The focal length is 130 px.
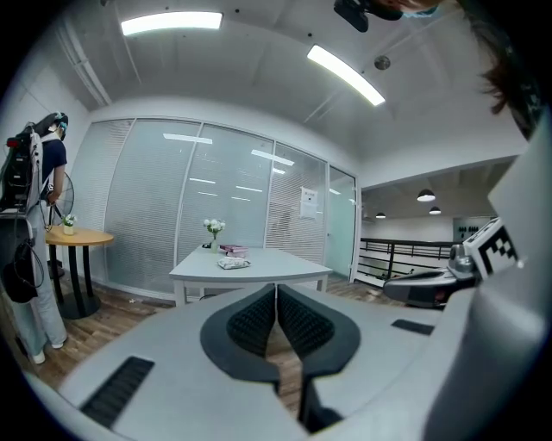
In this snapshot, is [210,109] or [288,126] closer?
[210,109]

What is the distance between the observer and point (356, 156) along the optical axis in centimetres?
277.1

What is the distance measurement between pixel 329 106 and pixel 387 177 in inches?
72.74

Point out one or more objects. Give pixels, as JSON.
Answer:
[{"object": "standing person", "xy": [39, 242]}]

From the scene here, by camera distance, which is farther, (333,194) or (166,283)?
(333,194)

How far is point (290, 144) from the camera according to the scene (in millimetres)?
1967

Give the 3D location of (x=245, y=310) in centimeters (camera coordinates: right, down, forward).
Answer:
(-1.8, 5.3, 6.7)

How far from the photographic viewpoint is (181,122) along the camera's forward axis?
4.404 feet

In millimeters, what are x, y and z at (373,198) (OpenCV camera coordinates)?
(2908, -668, 3294)

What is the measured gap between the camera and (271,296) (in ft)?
0.32

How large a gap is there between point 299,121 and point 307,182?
1.28 metres

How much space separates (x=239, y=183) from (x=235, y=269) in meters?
1.23

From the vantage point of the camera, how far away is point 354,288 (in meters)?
2.16

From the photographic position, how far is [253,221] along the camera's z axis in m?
1.70

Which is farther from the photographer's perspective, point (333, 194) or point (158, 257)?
point (333, 194)

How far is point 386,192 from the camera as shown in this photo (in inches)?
115.27

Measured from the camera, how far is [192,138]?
1.42 metres

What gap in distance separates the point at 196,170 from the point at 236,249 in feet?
3.86
